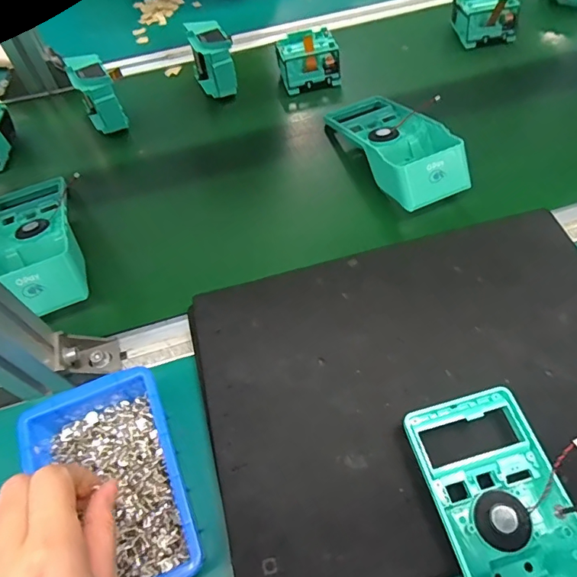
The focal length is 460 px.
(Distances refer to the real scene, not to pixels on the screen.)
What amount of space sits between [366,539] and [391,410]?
8.8cm

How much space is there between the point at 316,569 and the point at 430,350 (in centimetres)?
17.7

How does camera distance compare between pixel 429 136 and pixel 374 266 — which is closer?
pixel 374 266

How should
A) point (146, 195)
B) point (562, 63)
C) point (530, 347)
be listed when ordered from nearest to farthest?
point (530, 347), point (146, 195), point (562, 63)

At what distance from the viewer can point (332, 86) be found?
595 mm

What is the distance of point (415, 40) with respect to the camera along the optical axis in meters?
0.636

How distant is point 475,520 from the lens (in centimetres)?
29.6

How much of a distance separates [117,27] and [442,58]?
486mm

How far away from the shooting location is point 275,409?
33.7 cm

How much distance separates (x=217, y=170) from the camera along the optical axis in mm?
569

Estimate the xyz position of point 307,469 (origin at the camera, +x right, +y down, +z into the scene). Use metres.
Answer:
(0.013, 0.127, 0.321)

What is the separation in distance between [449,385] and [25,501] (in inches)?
11.23

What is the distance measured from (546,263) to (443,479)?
0.215 metres

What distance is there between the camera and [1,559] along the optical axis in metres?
0.219

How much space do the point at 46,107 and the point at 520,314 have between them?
64.5 centimetres

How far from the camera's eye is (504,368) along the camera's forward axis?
353 millimetres

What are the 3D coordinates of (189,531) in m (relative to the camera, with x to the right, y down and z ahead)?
(-0.063, 0.154, 0.288)

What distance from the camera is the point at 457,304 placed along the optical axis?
38.3 cm

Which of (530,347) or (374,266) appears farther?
(374,266)

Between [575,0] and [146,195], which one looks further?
[575,0]

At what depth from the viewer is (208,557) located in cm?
35.1

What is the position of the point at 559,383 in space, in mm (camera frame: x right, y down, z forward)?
(205, 72, 344)

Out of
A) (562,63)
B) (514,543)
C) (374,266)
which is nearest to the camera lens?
(514,543)
